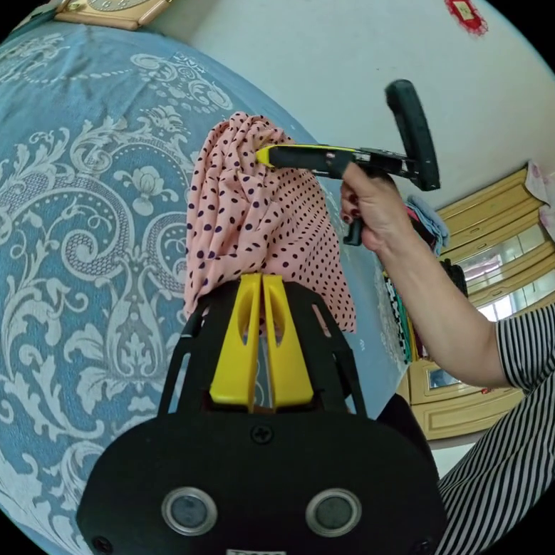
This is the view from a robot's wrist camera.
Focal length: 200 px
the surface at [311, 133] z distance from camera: 977 millimetres.
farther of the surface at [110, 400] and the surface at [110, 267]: The surface at [110, 267].
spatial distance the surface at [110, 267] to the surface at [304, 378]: 183 millimetres.
